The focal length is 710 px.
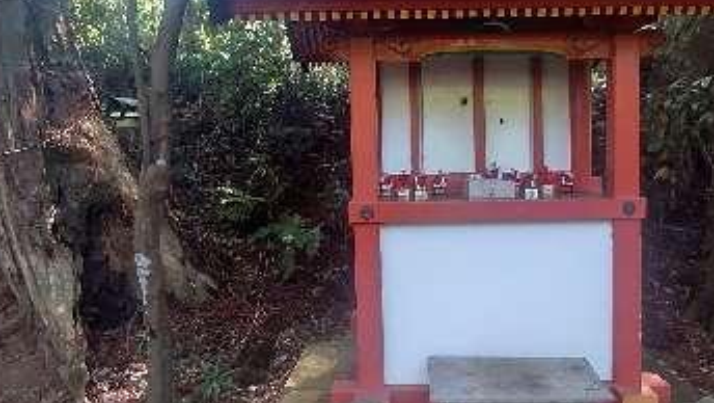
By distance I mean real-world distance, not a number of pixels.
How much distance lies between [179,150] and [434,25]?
4405mm

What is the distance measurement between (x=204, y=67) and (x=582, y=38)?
5277mm

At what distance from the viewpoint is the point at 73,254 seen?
16.9 feet

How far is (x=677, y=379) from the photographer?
4.84 m

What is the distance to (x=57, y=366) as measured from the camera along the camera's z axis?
4819 millimetres

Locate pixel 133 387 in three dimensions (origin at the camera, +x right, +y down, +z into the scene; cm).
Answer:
(-152, 127, 500)

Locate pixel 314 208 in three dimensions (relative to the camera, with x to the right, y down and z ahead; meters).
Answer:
(-0.45, 0.08, 7.73)

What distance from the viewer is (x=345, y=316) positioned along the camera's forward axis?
634 cm

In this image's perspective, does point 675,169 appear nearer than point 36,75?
No

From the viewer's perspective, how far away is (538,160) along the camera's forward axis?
14.6 feet

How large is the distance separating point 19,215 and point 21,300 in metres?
0.63

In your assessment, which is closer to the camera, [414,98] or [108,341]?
[414,98]

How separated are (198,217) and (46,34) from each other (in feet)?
7.60

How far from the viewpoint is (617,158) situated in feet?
12.3

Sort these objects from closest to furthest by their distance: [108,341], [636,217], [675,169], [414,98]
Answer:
[636,217] → [414,98] → [108,341] → [675,169]

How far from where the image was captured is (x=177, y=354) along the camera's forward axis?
5439mm

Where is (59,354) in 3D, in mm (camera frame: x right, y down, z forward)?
(-1928, 991, 4789)

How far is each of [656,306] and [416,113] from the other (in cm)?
315

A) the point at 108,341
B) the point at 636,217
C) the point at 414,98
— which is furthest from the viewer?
the point at 108,341

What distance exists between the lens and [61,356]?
4.78 meters

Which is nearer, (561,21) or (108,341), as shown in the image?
(561,21)

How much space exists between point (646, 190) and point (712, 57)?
5.18 ft

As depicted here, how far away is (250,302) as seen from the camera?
250 inches
